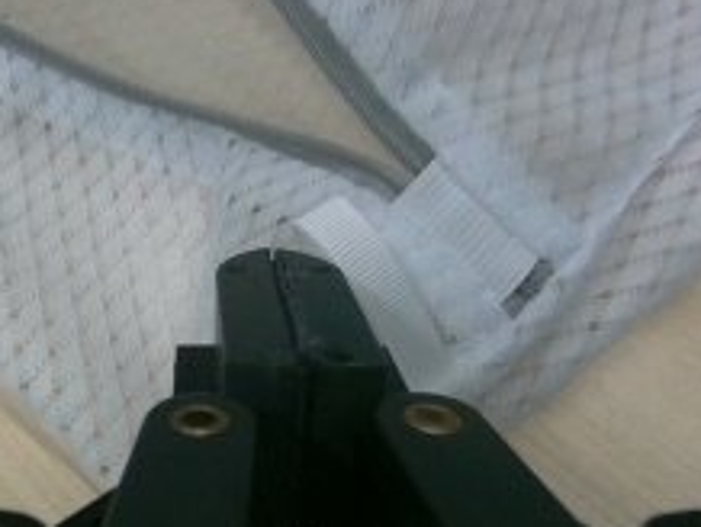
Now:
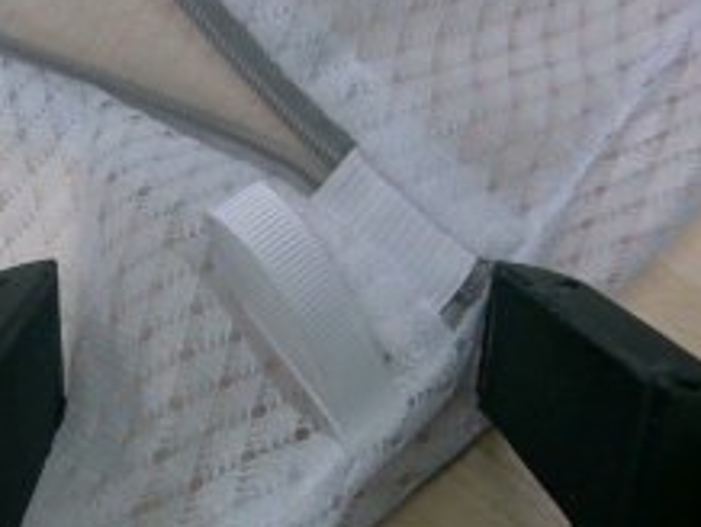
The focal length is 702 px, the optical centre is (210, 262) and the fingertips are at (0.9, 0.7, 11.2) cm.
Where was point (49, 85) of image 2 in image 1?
[188, 130]
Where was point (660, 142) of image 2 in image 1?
out of view
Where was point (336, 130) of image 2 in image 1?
[420, 142]
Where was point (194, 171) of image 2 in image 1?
[297, 190]
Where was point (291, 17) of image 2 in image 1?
[389, 44]
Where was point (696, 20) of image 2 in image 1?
out of view
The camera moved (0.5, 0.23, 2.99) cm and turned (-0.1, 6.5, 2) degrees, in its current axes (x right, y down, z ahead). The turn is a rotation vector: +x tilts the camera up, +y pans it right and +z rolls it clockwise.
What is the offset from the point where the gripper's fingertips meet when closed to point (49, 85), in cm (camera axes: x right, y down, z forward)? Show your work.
Match in image 1: (188, 130)
Lens distortion: small
Corrected for the turn = (188, 130) rotated by (0.1, -6.5, -2) degrees = (103, 130)
Parallax in x = 103 - 49 = 54 px
Pixels from centre = 103 - 210 = -107 px
Depth = (focal length * move right - pixels from centre * move ahead) / parallax = (702 * 0.5 - (-107) * 2.99) / 54 = (351 - (-319.93)) / 54 = 670.93 / 54 = 12.4 cm
Right of the camera = (x - centre x) * depth / focal length = (49 - 210) * 12.4 / 702 = -2.8 cm
Down from the camera = (y - centre y) * depth / focal length = (85 - 262) * 12.4 / 702 = -3.1 cm
From the fingertips = (right, down, depth) - fingertips = (-2.8, -3.1, 12.4) - (0.9, 0.7, 11.2) = (-3.7, -3.8, 1.2) cm
Between the fingers? no
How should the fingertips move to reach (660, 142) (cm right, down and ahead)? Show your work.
Match in image 1: out of view, so can't triangulate
Estimated depth ≈ 11.8 cm
Right of the camera = (x - centre x) * depth / focal length = (660 - 210) * 11.8 / 702 = 7.6 cm
Down from the camera = (y - centre y) * depth / focal length = (142 - 262) * 11.8 / 702 = -2.0 cm
From the fingertips = (right, down, depth) - fingertips = (7.6, -2.0, 11.8) - (0.9, 0.7, 11.2) = (6.7, -2.7, 0.6) cm
Between the fingers? no
